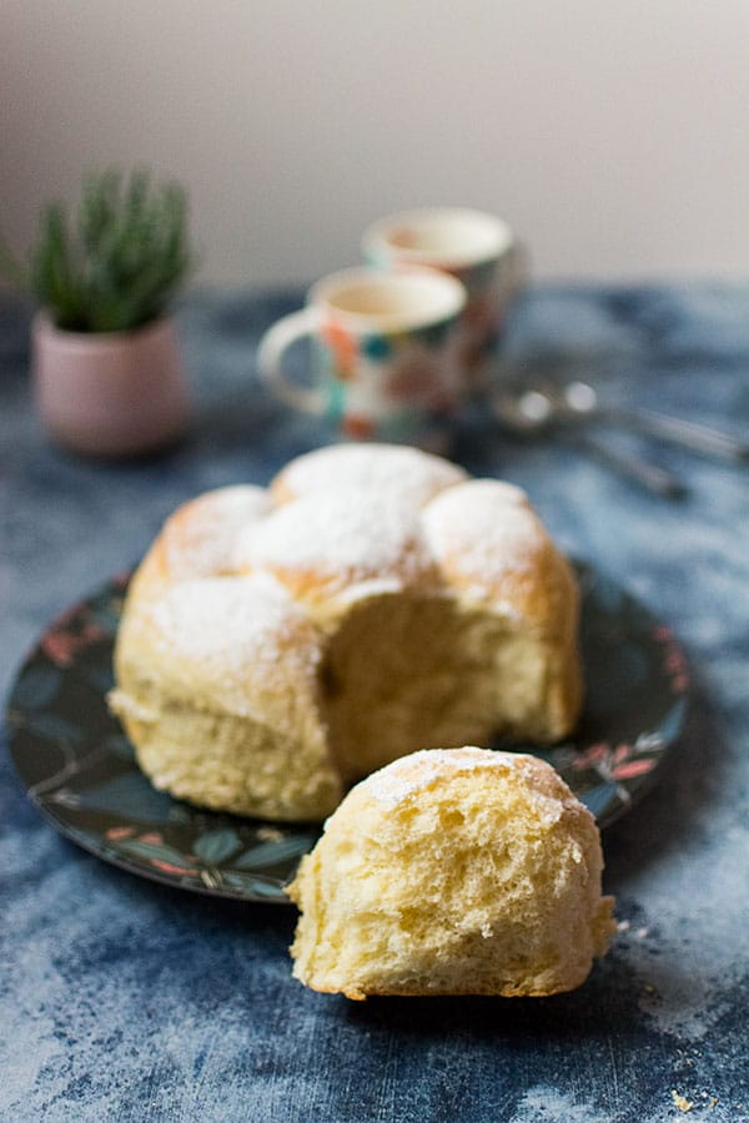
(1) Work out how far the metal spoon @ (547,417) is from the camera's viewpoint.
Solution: 110.4 centimeters.
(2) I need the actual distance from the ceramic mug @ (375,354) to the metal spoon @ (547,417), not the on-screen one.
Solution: 12.2 centimeters.
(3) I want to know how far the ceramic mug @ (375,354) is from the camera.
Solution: 103.3 centimeters.
